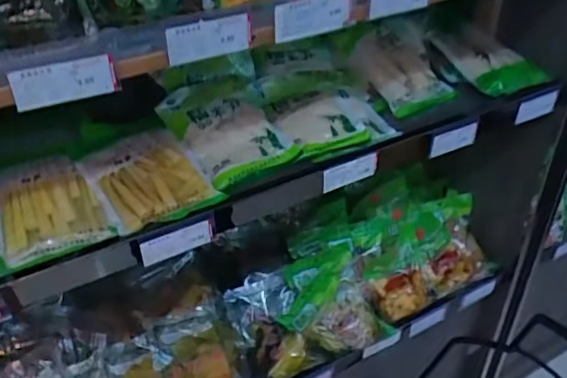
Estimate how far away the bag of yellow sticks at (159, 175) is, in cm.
71.2
